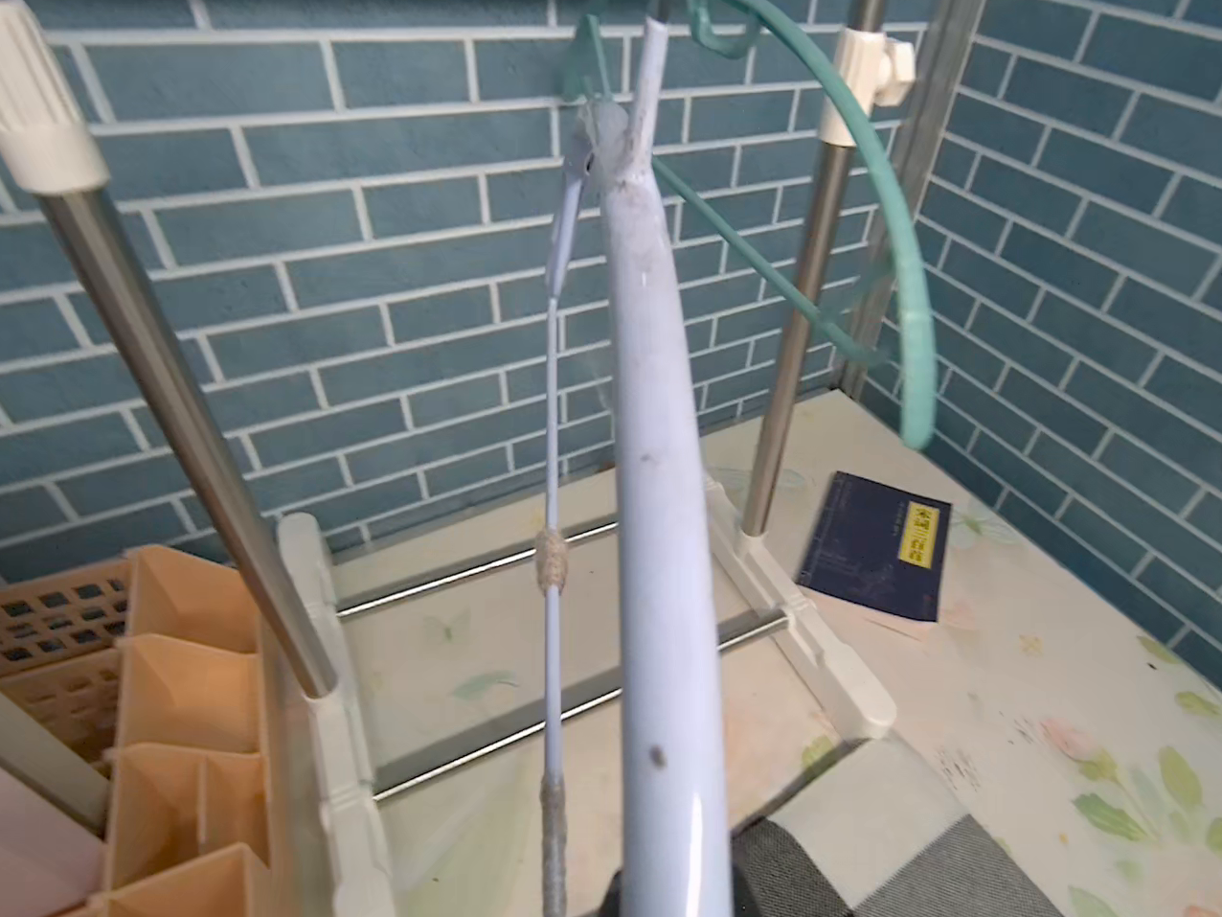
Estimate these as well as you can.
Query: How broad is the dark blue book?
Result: 133 mm
